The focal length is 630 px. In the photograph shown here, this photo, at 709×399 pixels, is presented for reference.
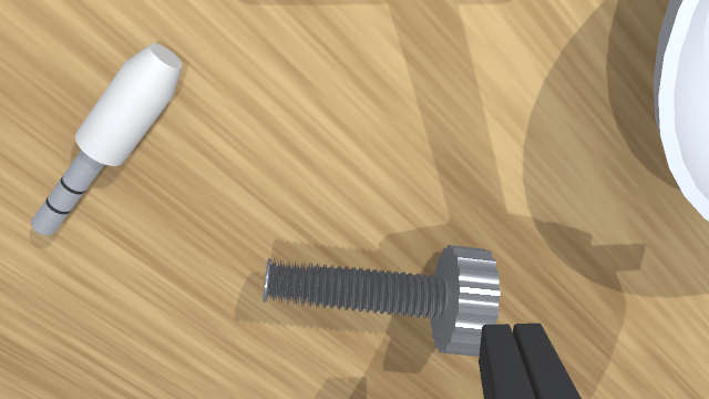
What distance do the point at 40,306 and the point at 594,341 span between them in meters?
0.169

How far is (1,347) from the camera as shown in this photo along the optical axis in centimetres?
19.1

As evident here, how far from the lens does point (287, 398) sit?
0.206 metres

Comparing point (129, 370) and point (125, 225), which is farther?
point (129, 370)

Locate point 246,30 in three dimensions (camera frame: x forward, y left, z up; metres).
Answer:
(0.146, 0.025, 0.039)

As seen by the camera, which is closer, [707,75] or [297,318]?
[707,75]

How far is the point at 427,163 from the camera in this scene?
0.166 metres

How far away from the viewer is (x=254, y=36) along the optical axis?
5.79 inches

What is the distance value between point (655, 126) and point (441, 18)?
0.064m

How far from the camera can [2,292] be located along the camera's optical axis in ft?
0.592

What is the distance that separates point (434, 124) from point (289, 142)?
0.037m

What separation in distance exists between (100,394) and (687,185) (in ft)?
0.587

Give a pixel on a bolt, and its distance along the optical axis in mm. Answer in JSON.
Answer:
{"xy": [441, 296], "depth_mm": 165}

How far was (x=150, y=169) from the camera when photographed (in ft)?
0.535

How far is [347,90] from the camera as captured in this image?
0.155 meters

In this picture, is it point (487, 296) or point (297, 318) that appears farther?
point (297, 318)

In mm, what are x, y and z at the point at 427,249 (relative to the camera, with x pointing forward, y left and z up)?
(179, -21, -14)

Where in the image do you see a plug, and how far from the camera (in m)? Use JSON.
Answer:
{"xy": [113, 128], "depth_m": 0.143}

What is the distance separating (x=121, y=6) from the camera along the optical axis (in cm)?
14.3
